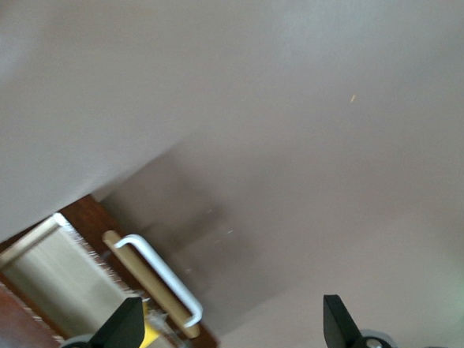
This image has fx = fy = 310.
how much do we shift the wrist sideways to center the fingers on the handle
The TCP must translate sideways to align with the handle, by 11.1 cm left.

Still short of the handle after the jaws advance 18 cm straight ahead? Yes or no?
yes

